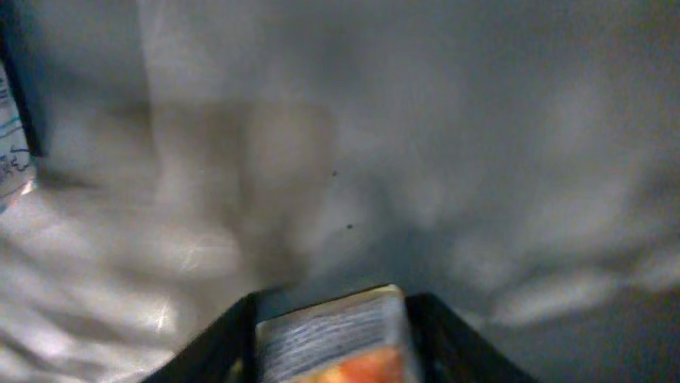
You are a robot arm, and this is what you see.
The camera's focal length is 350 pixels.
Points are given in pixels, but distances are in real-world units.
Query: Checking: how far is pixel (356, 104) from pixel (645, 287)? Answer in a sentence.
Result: In the real scene, pixel (356, 104) and pixel (645, 287) are separated by 3.7 inches, point to point.
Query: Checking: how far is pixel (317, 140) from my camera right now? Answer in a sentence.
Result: In camera coordinates, pixel (317, 140) has a depth of 2.8 inches.
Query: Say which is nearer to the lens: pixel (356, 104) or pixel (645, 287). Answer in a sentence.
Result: The nearer to the camera, of pixel (356, 104) and pixel (645, 287), is pixel (356, 104).
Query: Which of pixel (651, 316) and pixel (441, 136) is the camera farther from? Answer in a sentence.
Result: Out of pixel (651, 316) and pixel (441, 136), the one further from the camera is pixel (651, 316).
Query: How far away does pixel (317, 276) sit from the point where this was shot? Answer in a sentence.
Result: The picture puts pixel (317, 276) at a depth of 3.5 inches.
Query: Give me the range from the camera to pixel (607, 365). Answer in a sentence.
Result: The distance from the camera to pixel (607, 365) is 4.2 inches.
